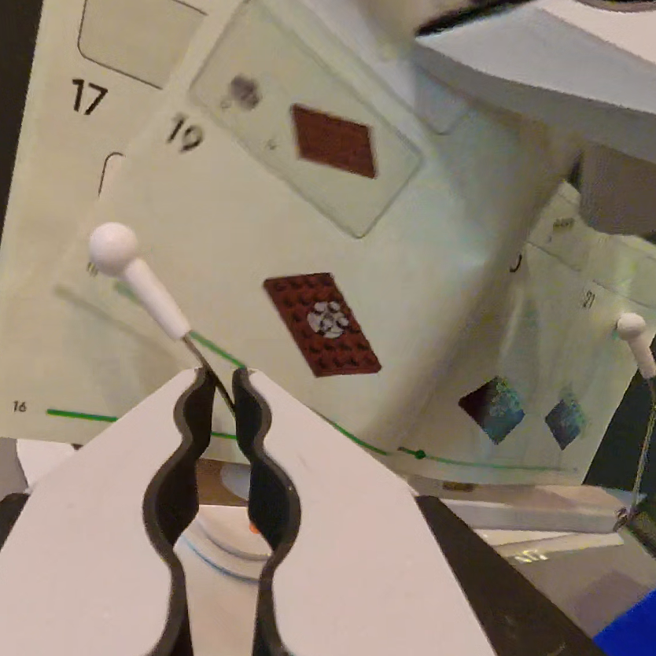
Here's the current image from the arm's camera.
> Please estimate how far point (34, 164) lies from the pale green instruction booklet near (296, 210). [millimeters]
59
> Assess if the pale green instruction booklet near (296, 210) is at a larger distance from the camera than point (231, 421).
yes
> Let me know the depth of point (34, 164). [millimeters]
125
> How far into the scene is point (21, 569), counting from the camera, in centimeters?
7.2
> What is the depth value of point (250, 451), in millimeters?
123
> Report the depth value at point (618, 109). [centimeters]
13.9
